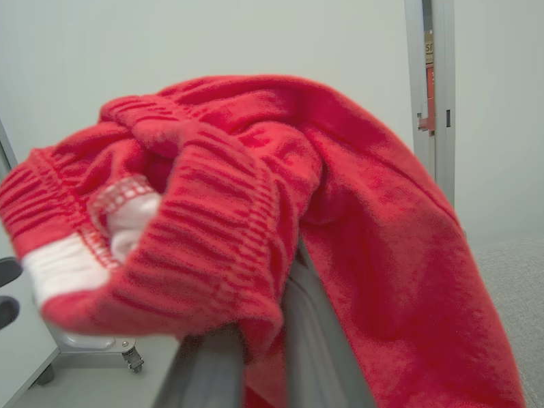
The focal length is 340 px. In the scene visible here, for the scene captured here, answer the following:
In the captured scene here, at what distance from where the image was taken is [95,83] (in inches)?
28.10

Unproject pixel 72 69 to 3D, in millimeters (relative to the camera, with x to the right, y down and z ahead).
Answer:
(-449, -303, 704)

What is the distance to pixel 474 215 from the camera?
757 mm

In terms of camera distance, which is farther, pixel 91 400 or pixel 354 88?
pixel 91 400

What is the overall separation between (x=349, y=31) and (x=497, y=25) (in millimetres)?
272

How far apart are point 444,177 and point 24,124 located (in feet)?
3.222

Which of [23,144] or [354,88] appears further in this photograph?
[23,144]

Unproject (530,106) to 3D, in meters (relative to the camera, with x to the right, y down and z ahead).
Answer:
(0.510, -0.192, 0.665)

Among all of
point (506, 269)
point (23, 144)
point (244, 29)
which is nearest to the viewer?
point (506, 269)

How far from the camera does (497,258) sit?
1.504ft

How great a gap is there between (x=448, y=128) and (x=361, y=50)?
0.797 ft

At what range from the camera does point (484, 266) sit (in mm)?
454

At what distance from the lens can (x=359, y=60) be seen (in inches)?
26.15

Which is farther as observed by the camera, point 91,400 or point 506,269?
point 91,400

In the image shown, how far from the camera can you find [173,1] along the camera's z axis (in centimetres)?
64.0

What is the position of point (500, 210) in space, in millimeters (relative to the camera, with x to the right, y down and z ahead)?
(496, 14, 747)

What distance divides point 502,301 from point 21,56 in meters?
0.992

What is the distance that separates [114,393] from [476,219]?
930 millimetres

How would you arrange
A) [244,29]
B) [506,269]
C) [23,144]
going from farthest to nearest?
[23,144]
[244,29]
[506,269]

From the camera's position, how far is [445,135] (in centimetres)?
70.6

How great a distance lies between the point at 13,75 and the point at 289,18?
0.647 m

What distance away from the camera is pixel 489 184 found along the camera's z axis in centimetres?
72.9

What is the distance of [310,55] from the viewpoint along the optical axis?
0.666 m
